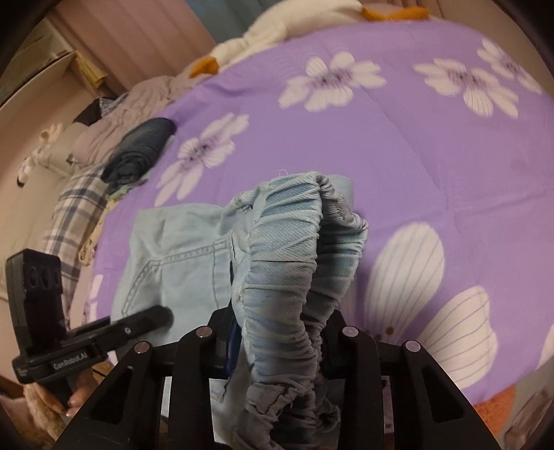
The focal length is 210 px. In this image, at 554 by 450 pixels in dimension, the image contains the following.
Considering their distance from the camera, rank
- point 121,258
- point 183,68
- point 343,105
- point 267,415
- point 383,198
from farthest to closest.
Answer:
point 183,68 → point 121,258 → point 343,105 → point 383,198 → point 267,415

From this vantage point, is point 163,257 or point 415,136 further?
point 415,136

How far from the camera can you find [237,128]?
38.4 centimetres

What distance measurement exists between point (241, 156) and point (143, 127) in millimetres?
443

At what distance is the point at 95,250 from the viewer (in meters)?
0.446

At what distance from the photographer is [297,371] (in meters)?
0.071

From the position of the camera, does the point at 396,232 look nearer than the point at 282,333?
No

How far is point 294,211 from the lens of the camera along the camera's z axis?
7.1 centimetres

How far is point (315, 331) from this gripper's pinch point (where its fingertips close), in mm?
53

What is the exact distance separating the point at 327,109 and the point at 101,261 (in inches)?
23.35

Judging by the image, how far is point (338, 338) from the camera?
0.078 meters

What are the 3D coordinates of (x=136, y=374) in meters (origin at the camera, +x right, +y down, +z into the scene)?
(-0.048, 0.048, 0.051)

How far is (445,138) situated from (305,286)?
10.12 inches

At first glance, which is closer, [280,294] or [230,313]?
[280,294]

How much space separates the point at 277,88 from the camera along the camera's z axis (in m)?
0.408

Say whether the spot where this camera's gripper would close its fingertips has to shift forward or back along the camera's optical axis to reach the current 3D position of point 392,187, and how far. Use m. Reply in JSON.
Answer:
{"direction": "forward", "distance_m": 0.052}

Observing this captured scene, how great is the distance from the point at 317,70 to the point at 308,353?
0.552 meters

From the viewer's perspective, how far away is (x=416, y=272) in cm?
13.8

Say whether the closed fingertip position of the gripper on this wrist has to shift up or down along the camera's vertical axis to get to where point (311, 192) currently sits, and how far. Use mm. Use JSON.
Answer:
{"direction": "up", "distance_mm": 52}

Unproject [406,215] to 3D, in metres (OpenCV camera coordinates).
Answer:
(0.114, -0.019, 0.162)

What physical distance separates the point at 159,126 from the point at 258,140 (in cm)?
40.6

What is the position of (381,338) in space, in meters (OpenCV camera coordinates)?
(0.075, 0.072, 0.128)

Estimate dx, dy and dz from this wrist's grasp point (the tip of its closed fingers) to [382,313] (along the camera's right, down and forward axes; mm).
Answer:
(76, 19, 6)

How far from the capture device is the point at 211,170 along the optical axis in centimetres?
34.1

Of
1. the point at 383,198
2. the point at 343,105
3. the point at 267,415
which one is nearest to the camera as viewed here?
the point at 267,415

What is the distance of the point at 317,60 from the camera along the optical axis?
1.282 feet

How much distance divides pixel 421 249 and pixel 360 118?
207mm
